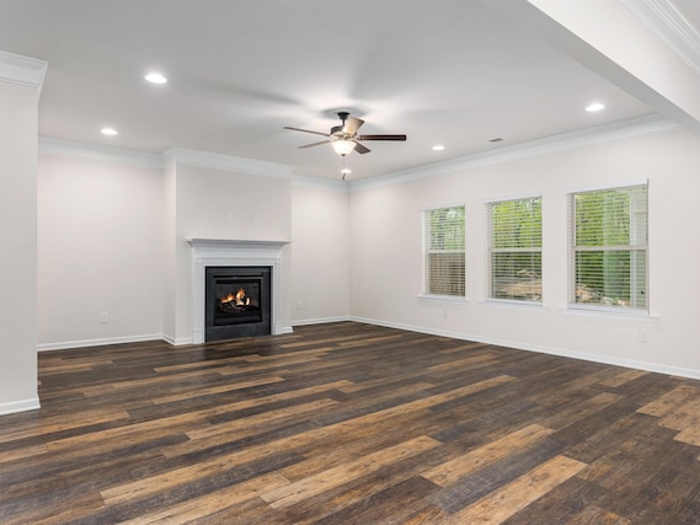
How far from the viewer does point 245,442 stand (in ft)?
9.74

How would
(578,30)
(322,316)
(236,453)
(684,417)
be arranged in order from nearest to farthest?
1. (578,30)
2. (236,453)
3. (684,417)
4. (322,316)

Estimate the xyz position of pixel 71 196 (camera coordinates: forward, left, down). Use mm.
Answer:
(6046, 3699, -884)

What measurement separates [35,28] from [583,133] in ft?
17.7

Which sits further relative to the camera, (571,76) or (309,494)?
(571,76)

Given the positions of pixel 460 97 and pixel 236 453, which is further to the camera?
pixel 460 97

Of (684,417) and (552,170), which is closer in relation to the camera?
(684,417)

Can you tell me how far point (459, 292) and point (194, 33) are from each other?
514cm

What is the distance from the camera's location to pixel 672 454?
2762 millimetres

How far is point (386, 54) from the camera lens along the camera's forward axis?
3.41 m

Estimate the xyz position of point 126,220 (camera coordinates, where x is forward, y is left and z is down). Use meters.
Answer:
(6.46, 3.19, -0.59)

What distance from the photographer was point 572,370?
4.81 meters

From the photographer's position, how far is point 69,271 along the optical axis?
19.7 feet

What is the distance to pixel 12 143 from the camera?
355cm

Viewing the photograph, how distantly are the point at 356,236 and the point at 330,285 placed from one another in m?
1.07

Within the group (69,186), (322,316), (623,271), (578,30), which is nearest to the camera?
(578,30)

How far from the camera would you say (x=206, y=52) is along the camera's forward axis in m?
3.41

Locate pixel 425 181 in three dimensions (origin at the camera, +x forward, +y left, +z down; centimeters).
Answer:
(738, -124, -134)

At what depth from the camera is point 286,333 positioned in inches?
287

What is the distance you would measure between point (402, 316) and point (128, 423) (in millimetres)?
5150

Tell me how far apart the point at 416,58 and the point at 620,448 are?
10.1ft

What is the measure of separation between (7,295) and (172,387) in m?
1.52

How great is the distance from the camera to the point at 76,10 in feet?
9.41
